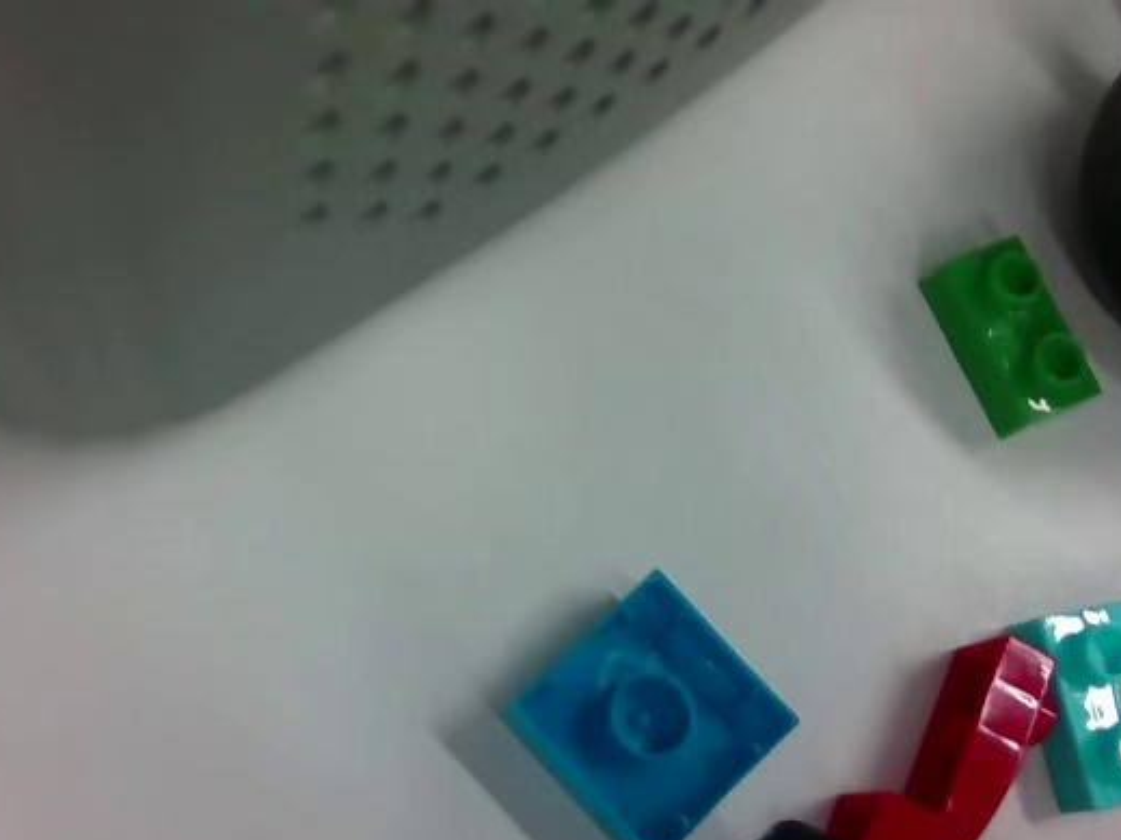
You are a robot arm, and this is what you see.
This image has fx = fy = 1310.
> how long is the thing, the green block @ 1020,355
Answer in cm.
3.1 centimeters
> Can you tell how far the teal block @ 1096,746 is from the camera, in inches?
8.3 inches
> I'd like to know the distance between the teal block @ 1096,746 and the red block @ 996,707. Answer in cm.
1.9 centimeters
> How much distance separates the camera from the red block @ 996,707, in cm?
20.7 centimeters
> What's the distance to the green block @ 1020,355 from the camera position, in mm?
226 millimeters
